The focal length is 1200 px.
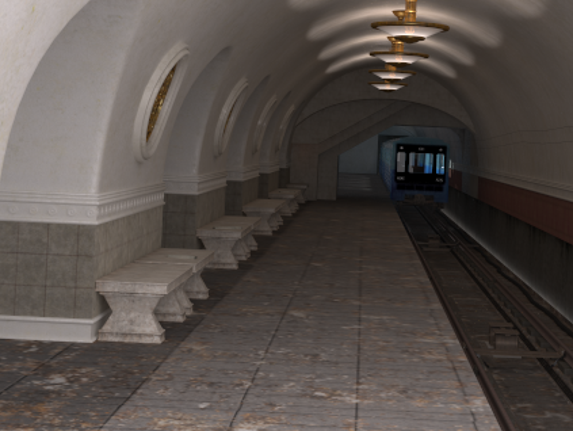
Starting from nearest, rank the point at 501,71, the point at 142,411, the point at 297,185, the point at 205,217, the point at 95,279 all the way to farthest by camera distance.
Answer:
the point at 142,411, the point at 95,279, the point at 205,217, the point at 501,71, the point at 297,185

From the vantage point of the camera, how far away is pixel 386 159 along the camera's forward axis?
5515cm

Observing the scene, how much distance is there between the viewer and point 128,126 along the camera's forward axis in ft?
35.7

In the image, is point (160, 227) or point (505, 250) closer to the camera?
point (160, 227)

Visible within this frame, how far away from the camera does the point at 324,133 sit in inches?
1391

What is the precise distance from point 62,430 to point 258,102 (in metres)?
14.8

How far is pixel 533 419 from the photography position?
13.1 metres

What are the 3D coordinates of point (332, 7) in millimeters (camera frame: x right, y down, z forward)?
(684, -3095, 17719)

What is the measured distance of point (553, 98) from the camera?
62.3 ft

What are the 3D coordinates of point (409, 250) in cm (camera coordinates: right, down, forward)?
(208, 58, 2026)

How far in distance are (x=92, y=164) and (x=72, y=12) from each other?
8.53 ft

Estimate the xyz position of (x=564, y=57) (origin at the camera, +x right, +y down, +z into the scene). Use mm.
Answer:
(3804, -2154, 16186)

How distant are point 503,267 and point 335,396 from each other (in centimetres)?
2061

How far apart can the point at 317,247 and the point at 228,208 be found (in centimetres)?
267

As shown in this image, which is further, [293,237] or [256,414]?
[293,237]

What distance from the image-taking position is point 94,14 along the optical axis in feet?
30.6

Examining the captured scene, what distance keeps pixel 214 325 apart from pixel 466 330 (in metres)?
8.49

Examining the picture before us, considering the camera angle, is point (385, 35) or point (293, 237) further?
point (385, 35)

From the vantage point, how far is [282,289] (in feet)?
46.7

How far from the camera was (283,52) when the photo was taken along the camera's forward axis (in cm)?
1955

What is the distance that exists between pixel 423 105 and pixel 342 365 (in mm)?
25884

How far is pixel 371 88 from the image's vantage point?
3428 centimetres

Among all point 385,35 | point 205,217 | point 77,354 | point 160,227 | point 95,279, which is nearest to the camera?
point 77,354
